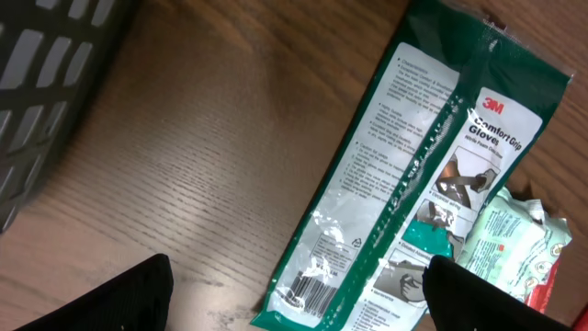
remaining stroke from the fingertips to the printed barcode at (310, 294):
4 inches
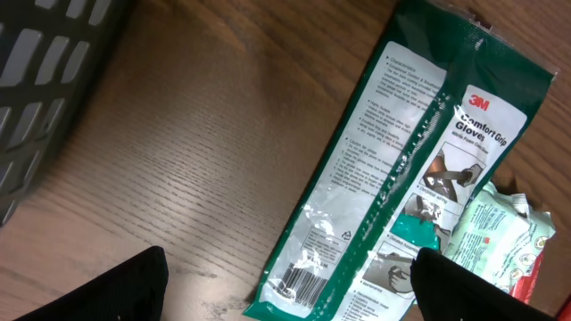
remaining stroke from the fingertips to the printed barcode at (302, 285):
4 inches
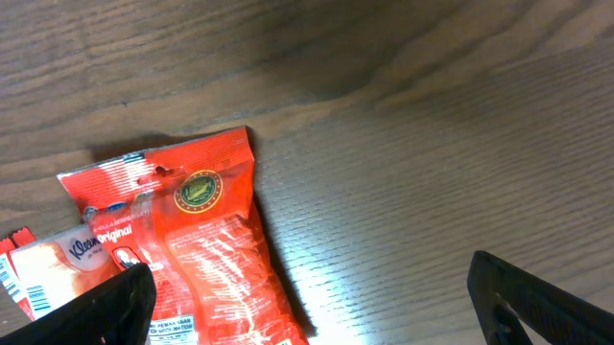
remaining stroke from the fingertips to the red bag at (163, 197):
3 inches
